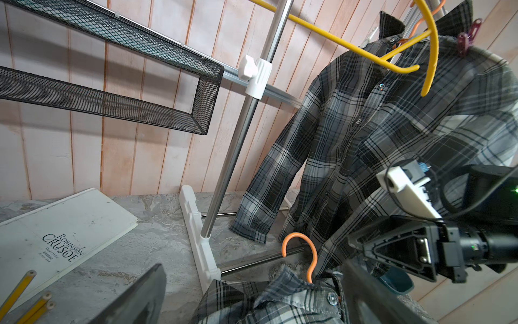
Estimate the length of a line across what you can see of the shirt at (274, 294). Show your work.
True size ≈ 20.4 cm
Endpoints: (204, 294), (337, 294)
Apparent size = 337 - 204 = 133 px
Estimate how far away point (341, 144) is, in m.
0.472
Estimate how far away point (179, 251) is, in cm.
41.9
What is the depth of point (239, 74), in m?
0.263
